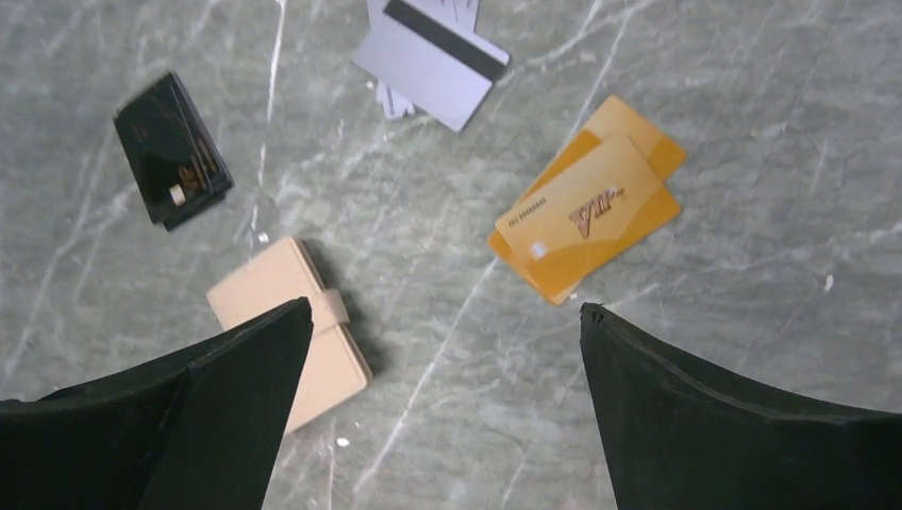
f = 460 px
Suppose a robot must pull the orange card near (605,202), not push it, so it lines up with the image centre. Which side of the orange card near (605,202) should the gripper hold, right or left?
Answer: Left.
Would tapping the tan card holder near (277,278) from the right move it closer to the middle of the image?
Answer: No.
